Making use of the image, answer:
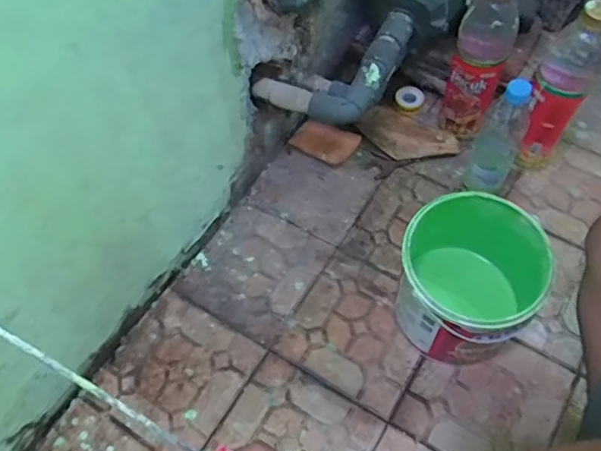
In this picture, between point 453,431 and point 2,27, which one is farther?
point 453,431

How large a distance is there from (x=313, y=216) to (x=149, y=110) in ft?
1.21

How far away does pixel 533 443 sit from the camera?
0.73 m

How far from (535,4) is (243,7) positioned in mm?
589

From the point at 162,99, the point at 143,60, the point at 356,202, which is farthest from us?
the point at 356,202

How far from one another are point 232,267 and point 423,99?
19.17 inches

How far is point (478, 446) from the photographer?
0.73 m

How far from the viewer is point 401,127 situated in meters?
1.01

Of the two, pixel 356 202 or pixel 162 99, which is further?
pixel 356 202

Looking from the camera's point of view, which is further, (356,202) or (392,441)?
(356,202)

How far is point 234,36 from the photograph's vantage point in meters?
0.72

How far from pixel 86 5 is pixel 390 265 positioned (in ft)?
1.88

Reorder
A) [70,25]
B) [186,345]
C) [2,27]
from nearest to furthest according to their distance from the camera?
[2,27], [70,25], [186,345]

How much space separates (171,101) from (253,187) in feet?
0.97

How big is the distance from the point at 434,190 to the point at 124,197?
0.53 metres

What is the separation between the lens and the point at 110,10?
52.4 cm

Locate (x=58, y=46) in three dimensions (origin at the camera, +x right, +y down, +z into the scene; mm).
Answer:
(-219, -162, 491)

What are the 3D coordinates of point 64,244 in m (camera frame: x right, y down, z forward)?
(-0.272, 0.022, 0.628)

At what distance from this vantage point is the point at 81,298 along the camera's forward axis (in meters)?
0.70

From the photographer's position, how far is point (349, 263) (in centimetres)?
88.2

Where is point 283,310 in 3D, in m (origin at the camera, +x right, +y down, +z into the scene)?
(-0.027, 0.134, 0.848)

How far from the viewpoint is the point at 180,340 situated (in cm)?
83.0

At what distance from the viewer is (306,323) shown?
834mm
